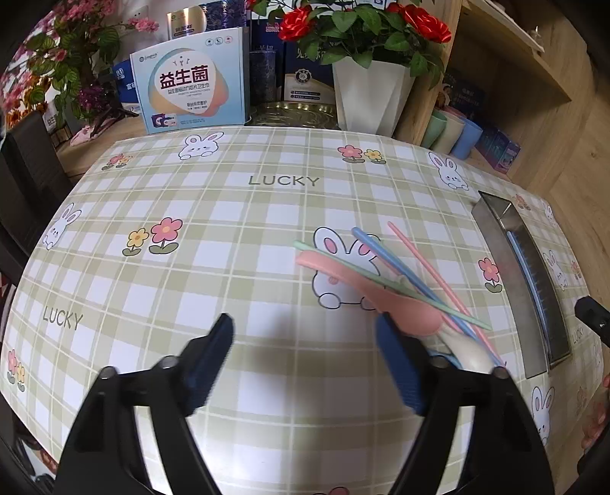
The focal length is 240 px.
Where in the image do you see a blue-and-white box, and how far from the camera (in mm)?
(191, 84), 364 mm

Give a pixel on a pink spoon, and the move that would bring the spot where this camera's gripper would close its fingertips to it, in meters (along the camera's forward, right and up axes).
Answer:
(397, 301), offset (0.061, 0.082, -0.007)

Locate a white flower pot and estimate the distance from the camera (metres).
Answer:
(370, 95), 0.337 metres

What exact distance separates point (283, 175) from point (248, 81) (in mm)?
322

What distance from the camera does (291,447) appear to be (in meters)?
0.130

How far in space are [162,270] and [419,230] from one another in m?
0.298

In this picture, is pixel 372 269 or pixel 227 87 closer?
pixel 372 269

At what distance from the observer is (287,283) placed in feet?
0.697

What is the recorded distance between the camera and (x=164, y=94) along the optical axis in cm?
36.9

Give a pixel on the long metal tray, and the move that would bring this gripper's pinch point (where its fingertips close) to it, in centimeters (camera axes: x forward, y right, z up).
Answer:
(503,274), offset (9.9, 27.0, 0.6)

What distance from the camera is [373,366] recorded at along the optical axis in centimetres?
17.1

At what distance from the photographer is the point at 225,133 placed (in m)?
0.376

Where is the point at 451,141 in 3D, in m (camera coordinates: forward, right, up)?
(0.427, 0.351, 0.265)

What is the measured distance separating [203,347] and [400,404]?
16.4 cm

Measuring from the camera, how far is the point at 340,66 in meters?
0.310

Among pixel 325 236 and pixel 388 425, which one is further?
pixel 325 236

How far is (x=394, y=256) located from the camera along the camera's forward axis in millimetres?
238

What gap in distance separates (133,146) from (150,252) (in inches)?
12.91

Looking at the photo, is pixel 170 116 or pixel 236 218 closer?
pixel 236 218

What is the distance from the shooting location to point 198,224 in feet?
0.804

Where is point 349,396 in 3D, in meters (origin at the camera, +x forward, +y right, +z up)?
(0.156, 0.036, -0.112)

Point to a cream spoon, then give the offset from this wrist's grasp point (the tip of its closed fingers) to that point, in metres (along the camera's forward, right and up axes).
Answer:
(471, 352), offset (0.023, 0.148, -0.053)
